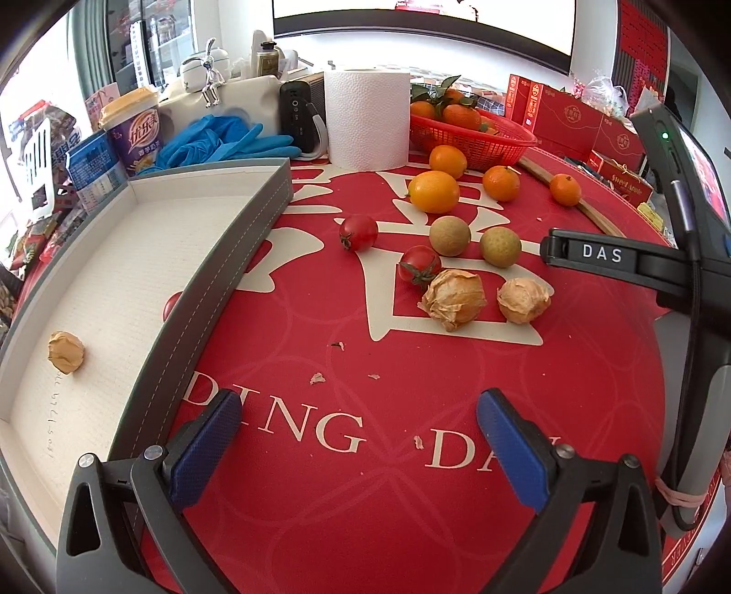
Prompt: Against the cherry tomato located at (359, 230), is the paper towel roll down or up in the picture?
[1] up
[2] down
Response: 1

Prompt: The gripper's maximum opening is 0.01 meters. Is the cherry tomato located at (359, 230) too wide to go between the fingers?
[1] No
[2] Yes
Response: 2

